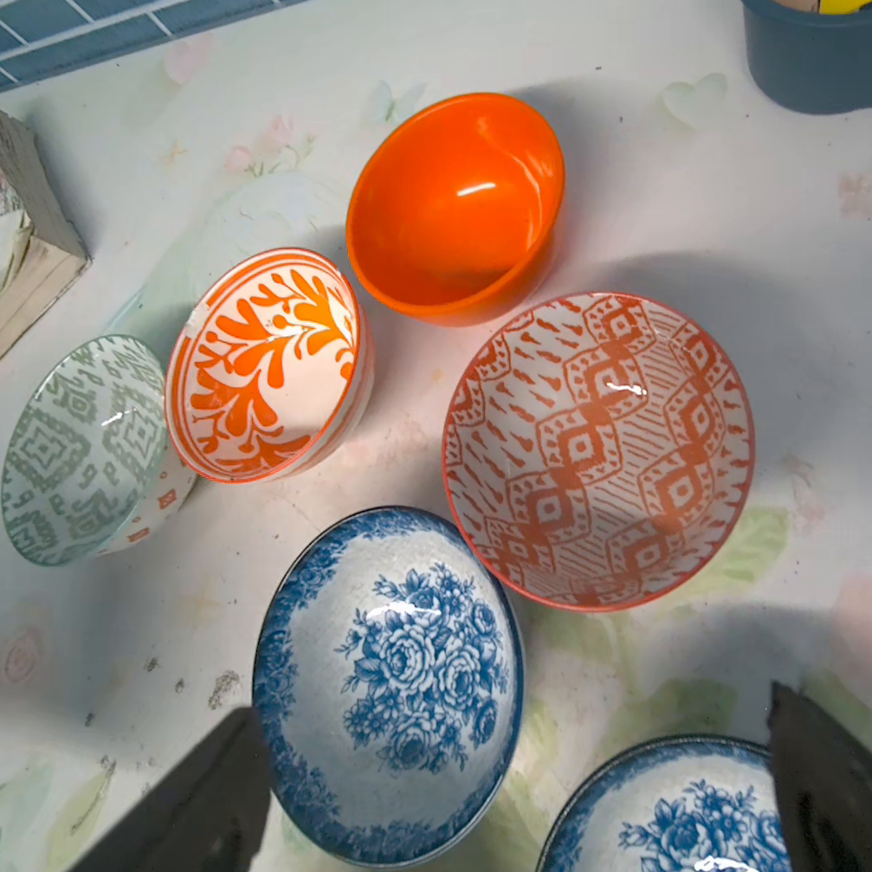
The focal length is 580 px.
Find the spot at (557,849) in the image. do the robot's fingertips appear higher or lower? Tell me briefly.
The robot's fingertips are higher in the image.

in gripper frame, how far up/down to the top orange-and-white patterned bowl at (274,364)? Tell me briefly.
It's 4.6 centimeters down.

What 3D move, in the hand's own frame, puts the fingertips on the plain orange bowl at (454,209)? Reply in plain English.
3.0 centimeters to the left, 2.8 centimeters up and 26.5 centimeters forward from the fingertips.

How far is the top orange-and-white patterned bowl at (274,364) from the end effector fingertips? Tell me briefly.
Something like 27.3 centimeters.

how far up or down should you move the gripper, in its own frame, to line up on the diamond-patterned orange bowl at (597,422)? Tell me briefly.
Shift 4.5 centimeters down.

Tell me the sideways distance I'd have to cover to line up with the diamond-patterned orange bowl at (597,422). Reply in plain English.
Roughly 4.2 centimeters to the right for the diamond-patterned orange bowl at (597,422).

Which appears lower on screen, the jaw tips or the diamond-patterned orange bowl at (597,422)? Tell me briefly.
In the image, the jaw tips appear lower than the diamond-patterned orange bowl at (597,422).

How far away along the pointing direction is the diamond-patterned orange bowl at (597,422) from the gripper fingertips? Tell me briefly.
17.4 centimeters forward.

